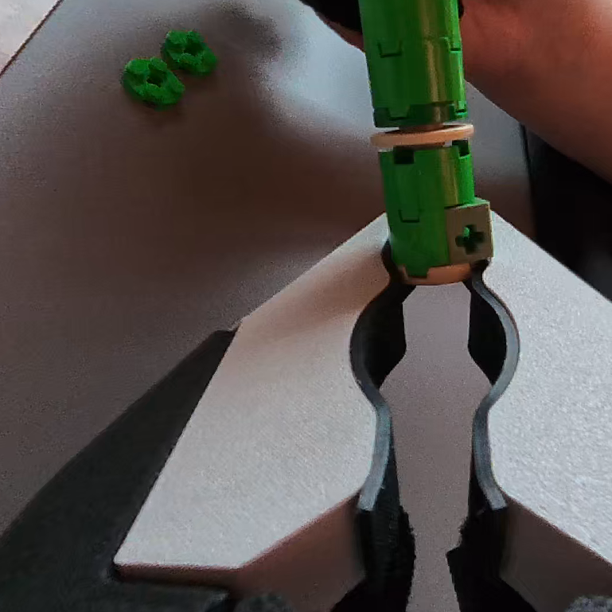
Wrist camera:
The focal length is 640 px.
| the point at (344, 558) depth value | 7.4 centimeters. |
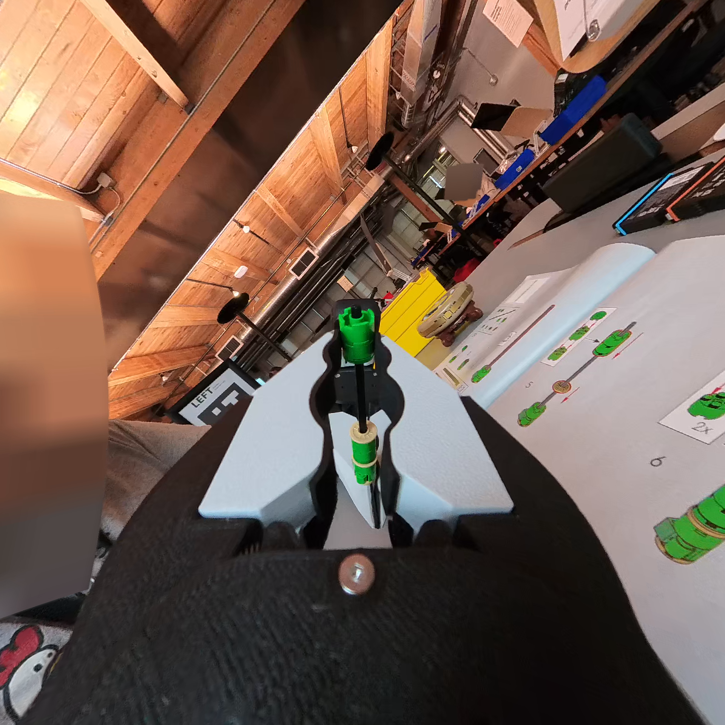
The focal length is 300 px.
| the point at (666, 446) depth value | 11.5 centimeters. |
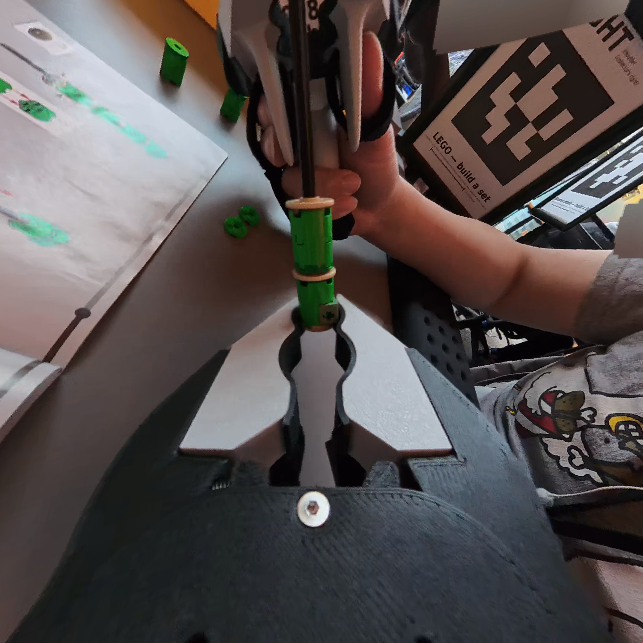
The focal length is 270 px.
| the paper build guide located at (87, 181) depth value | 13.9 centimeters. |
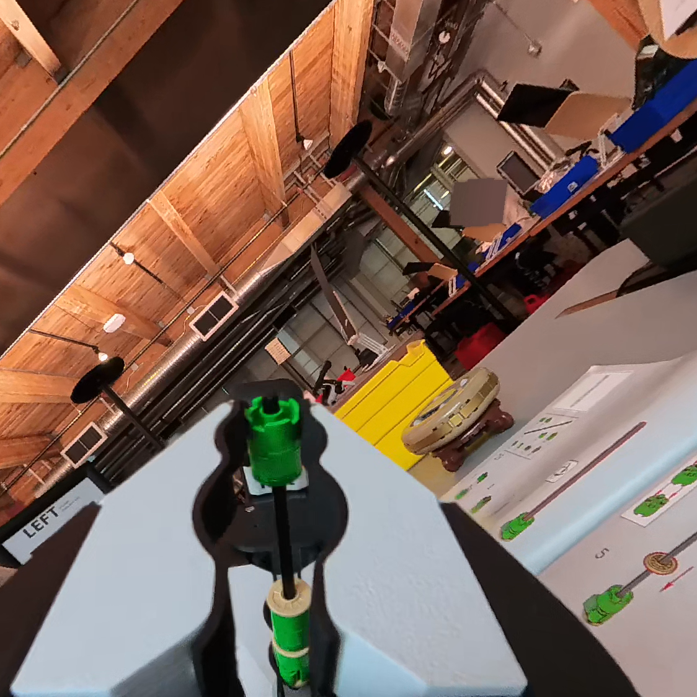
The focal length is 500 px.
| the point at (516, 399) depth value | 52.2 centimeters. |
